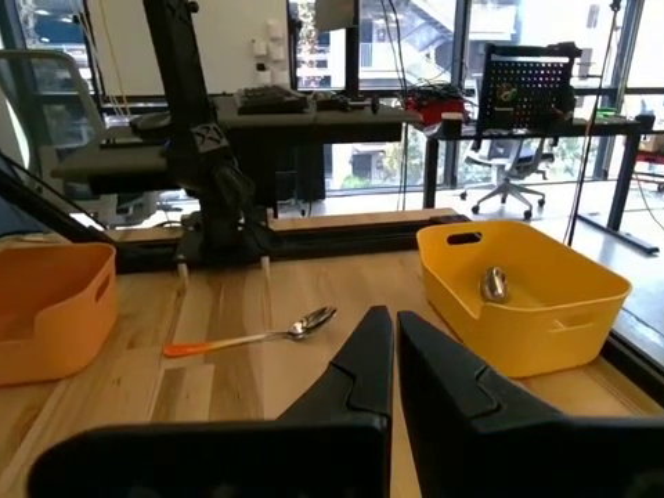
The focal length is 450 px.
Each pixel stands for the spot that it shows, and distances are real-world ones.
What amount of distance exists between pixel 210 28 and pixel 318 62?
74.0 centimetres

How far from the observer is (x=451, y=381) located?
0.223 ft

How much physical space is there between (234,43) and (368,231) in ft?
8.894

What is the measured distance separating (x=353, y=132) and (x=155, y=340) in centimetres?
69.9

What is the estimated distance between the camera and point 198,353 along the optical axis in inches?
17.38

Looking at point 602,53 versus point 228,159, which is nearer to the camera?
point 228,159

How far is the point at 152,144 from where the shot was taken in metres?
1.109

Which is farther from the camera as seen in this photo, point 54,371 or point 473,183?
point 473,183

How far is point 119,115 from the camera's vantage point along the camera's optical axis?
2761 mm

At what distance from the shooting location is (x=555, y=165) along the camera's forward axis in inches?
134.00

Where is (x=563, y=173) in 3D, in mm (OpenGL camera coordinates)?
(1836, 598, -3433)

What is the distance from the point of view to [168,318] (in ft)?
1.649

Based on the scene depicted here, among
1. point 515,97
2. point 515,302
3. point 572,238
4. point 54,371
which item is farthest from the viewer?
point 572,238

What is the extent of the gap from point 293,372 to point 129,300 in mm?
247

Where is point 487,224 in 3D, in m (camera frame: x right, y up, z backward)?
(0.189, 0.029, -0.534)

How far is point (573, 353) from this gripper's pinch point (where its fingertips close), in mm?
336

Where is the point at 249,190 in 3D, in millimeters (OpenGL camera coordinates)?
(-108, 78, -605)

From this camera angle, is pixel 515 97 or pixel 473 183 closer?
pixel 515 97

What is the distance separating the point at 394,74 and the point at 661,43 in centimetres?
230.6

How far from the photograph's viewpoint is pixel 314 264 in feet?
2.049

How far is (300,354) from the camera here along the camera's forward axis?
434mm

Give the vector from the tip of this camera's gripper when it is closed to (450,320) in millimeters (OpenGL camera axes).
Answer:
(102, -53, -339)

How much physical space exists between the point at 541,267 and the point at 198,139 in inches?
17.03

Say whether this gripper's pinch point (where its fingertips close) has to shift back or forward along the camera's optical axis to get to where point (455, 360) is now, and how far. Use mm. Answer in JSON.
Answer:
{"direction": "back", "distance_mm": 33}

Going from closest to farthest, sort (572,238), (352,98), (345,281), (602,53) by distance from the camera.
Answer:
(345,281)
(352,98)
(572,238)
(602,53)

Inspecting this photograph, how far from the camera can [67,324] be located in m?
0.384

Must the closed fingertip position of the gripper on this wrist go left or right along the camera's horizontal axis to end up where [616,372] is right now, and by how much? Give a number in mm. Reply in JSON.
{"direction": "right", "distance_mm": 239}
